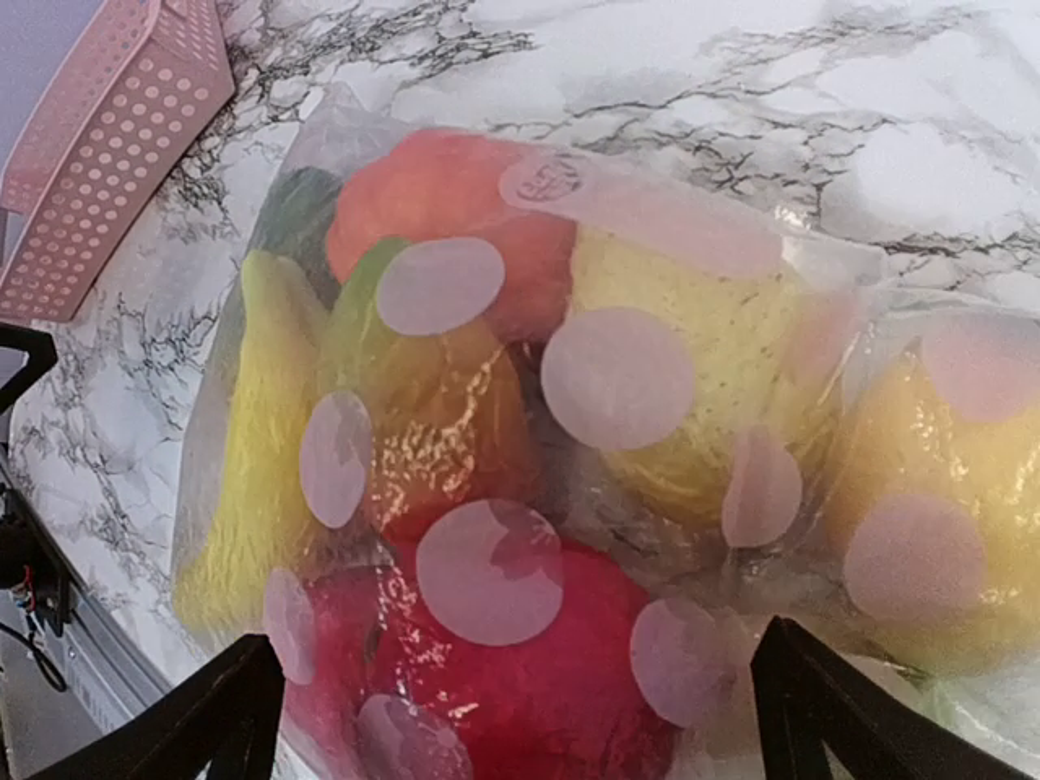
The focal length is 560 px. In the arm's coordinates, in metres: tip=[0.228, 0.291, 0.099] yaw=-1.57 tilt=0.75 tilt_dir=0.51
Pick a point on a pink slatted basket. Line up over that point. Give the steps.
Pink slatted basket: pixel (142, 82)
Where the gripper would land: (627, 583)
Offset right in the image ≈ -0.257 m
Offset up in the image ≈ 0.267 m
Image right, in the arm's axes = (cos(yaw), sin(yaw)) = (cos(-1.57), sin(-1.57)) = (0.001, -1.000)
Image up, in the arm's axes = (-sin(yaw), cos(yaw)) = (1.000, 0.001)
Move = offset right × image right + offset up × image up = -0.257 × (0.001, -1.000) + 0.267 × (1.000, 0.001) = (0.267, 0.257) m
New position = tip + move = (0.228, 0.291) + (0.267, 0.257) = (0.495, 0.548) m
Length of the move = √(0.267² + 0.257²) = 0.371 m
Lined up to begin with (within 0.02 m)? 0.371 ≥ 0.02, so no
